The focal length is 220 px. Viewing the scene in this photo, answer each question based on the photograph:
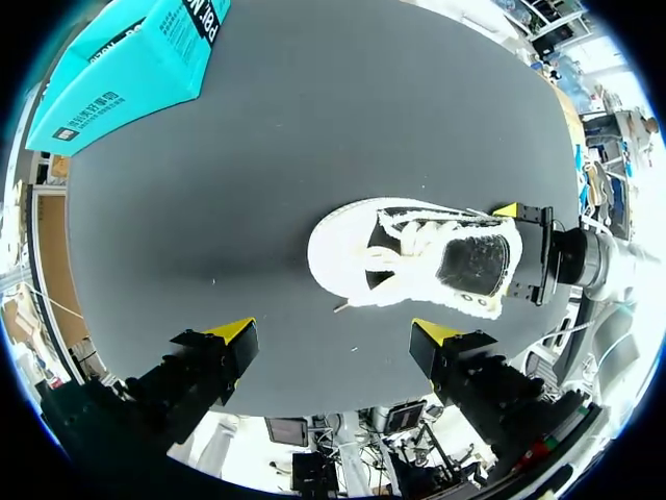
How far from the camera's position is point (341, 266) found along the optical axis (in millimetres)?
185

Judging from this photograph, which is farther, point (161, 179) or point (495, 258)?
point (161, 179)

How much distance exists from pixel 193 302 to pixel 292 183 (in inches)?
7.20

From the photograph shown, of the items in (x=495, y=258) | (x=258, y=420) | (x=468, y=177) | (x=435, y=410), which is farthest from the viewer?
(x=435, y=410)

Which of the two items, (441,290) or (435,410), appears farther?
(435,410)

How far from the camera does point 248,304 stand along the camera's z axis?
0.742ft

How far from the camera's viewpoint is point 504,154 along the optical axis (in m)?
0.24

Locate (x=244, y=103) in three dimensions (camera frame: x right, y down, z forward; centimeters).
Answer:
(-10.3, -16.0, 19.6)

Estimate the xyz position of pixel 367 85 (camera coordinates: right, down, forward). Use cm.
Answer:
(3.9, -18.8, 21.0)

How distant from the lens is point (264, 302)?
0.748ft

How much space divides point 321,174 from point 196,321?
22.9cm

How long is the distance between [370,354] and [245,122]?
12.37 inches

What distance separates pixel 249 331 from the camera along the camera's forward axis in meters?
0.09

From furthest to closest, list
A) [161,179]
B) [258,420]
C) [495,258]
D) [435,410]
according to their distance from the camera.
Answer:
[435,410] > [258,420] > [161,179] > [495,258]

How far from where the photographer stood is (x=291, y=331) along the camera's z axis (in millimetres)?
236

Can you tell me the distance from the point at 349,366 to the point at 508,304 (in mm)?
283

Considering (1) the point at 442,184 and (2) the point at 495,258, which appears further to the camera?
(1) the point at 442,184

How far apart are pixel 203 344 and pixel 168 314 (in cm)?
23.5

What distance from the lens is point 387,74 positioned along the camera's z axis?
0.21 m

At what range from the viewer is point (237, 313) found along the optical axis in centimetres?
22.6

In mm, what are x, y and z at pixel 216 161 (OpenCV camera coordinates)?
(-128, -90, 202)

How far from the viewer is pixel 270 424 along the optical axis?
721 mm

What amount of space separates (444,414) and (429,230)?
7.008ft
